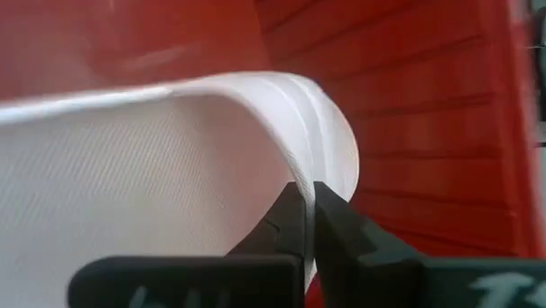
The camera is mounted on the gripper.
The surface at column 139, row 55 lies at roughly 23.5 cm from the camera.
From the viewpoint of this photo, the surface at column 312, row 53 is 26.1 cm away.
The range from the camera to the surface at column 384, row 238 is 6.6 cm.
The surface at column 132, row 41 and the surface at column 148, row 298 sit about 24.5 cm from each other.
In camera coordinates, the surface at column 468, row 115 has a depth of 17.8 cm.
